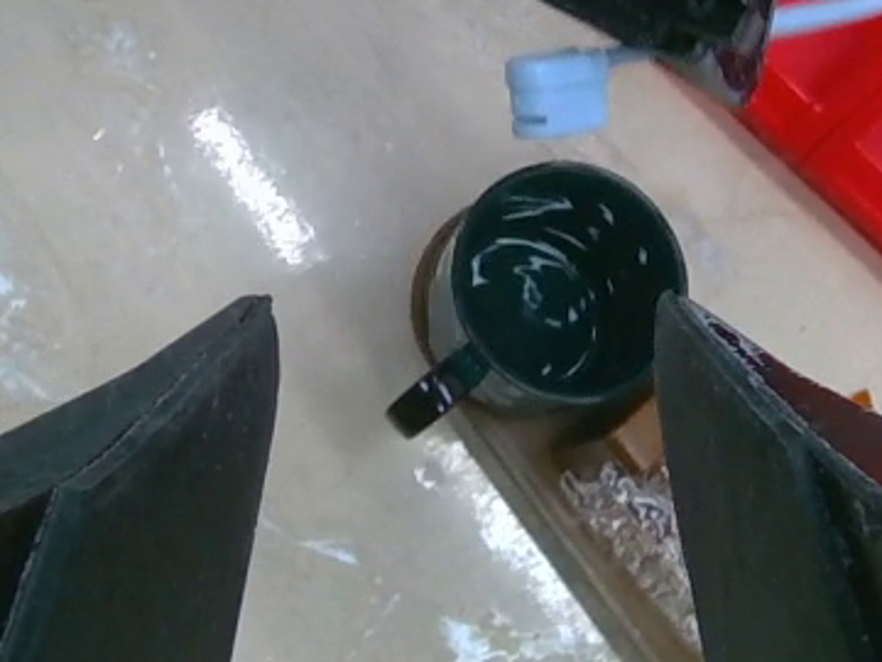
Prompt: Are the gripper fingertips closer than 50 centimeters to the mug seen at (559, 285)?
Response: yes

